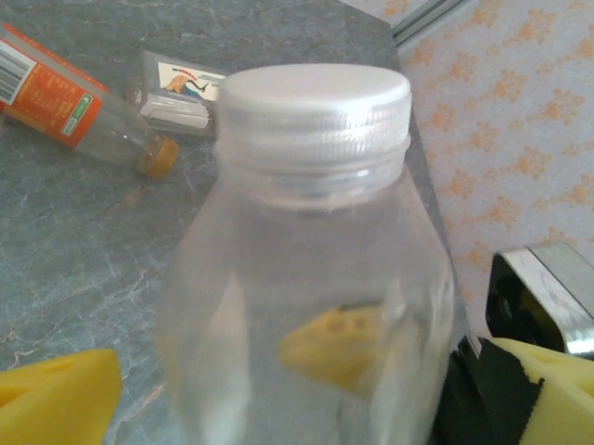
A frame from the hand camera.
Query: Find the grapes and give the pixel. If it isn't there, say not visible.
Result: not visible
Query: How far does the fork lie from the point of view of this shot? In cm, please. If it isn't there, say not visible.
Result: not visible
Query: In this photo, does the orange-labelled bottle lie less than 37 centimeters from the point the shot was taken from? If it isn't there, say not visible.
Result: yes
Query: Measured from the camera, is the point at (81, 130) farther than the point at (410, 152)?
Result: no
